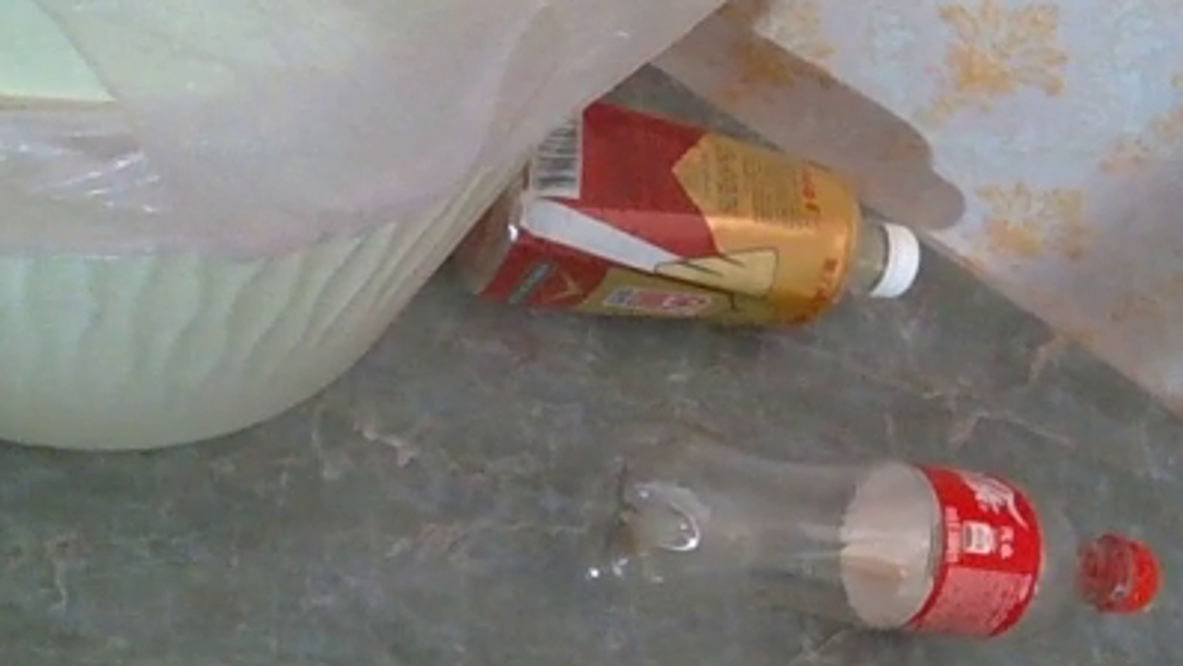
For my lab report, what is the width of the red-labelled bottle seen at column 869, row 545?
1: 6.4 inches 2: 10.7 inches 3: 3.8 inches 4: 2.3 inches

4: 2.3 inches

Where along the depth axis is the red-labelled bottle seen at column 869, row 545, counting from the camera?
1: 9.8 inches 2: 15.9 inches 3: 6.0 inches 4: 3.7 inches

2: 15.9 inches

